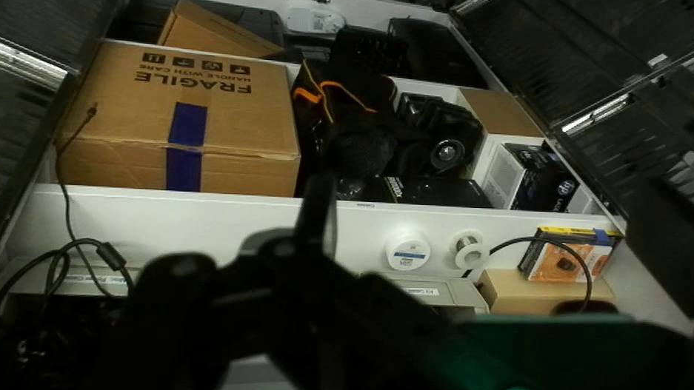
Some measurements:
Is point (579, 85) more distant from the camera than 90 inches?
Nope
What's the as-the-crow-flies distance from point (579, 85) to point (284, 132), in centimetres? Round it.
62 centimetres
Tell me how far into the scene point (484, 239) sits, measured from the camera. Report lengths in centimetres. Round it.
84 centimetres
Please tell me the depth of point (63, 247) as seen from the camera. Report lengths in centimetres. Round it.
65 centimetres
